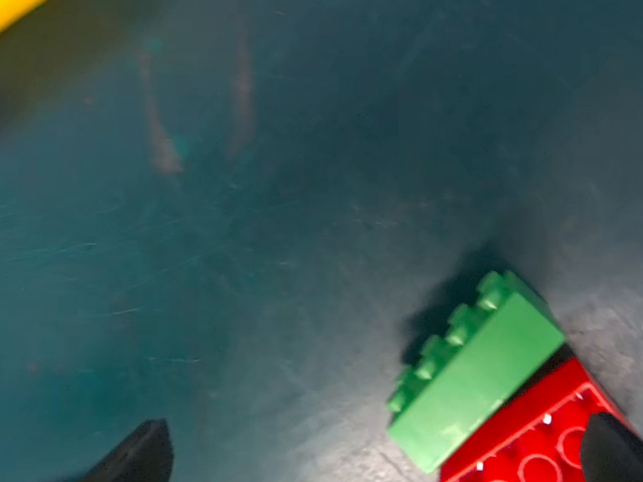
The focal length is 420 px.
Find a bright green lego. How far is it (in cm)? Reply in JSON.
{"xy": [468, 372], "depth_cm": 13.7}
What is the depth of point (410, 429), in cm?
14.2
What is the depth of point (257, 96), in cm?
18.3
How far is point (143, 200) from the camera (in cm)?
20.0
